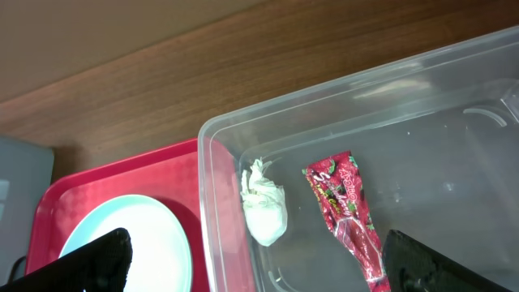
| fingertips → the white tissue | 18.1 centimeters |
| end effector lateral offset to the red snack wrapper | Right 8.0 centimeters |
| the red snack wrapper depth estimate | 28.1 centimeters |
